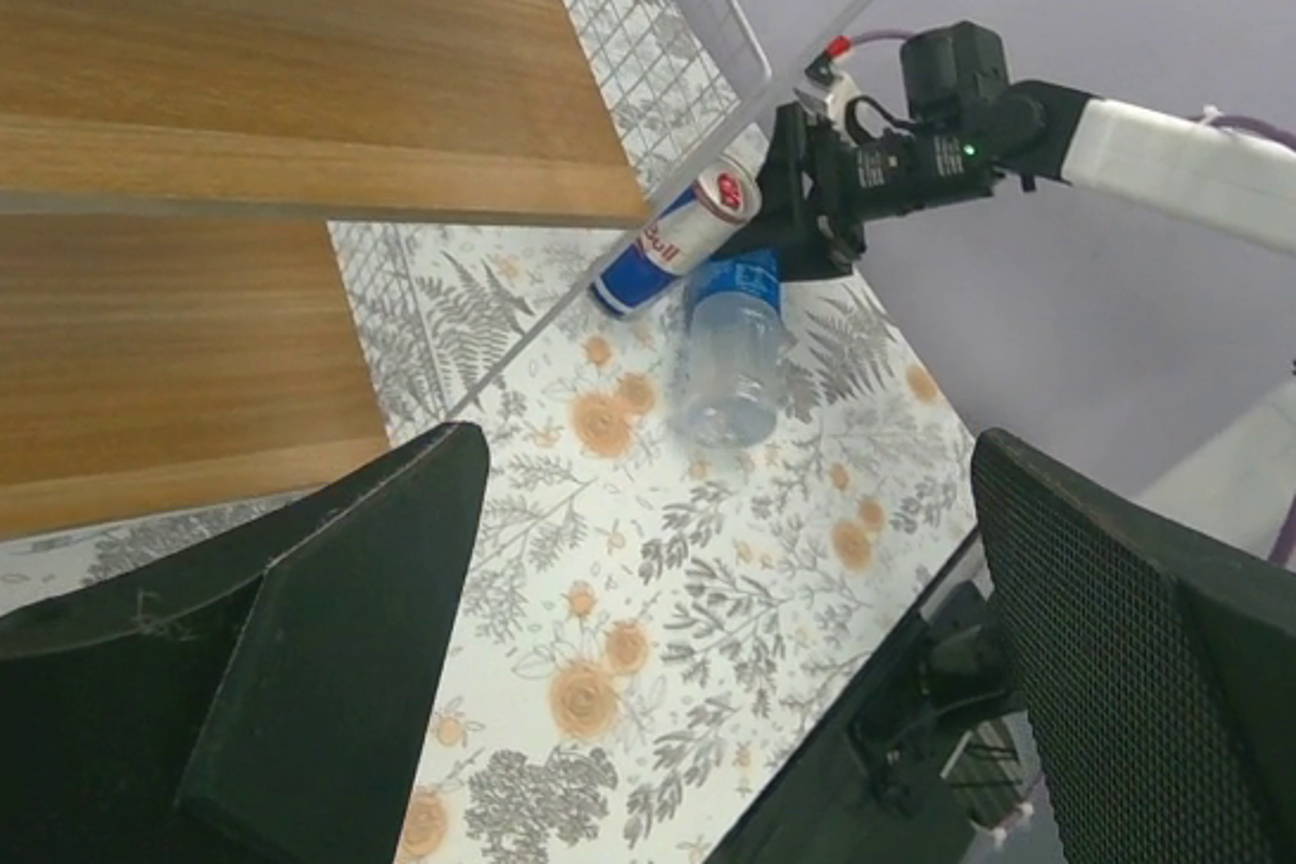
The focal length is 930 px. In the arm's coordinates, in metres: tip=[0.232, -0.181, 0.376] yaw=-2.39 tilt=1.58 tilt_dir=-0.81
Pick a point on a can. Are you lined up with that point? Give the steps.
Can: at (718, 202)
Where the gripper would land if lowered vertically: (179, 828)
Offset right in the picture ~ 0.153 m
Offset up in the picture ~ 0.348 m
Picture right, in the arm's axes = (cos(yaw), sin(yaw)) = (cos(-2.39), sin(-2.39)) = (-0.731, -0.683)
Picture up, in the arm's axes = (-sin(yaw), cos(yaw)) = (0.683, -0.731)
Move = offset right * picture right + offset up * picture up = 0.153 * (-0.731, -0.683) + 0.348 * (0.683, -0.731) = (0.126, -0.359) m
Goal = tip + move = (0.232, -0.181) + (0.126, -0.359) = (0.358, -0.540) m
Distance to move = sqrt(0.126**2 + (-0.359)**2) = 0.380 m
Lined up (within 0.02 m)? 0.380 >= 0.02, so no
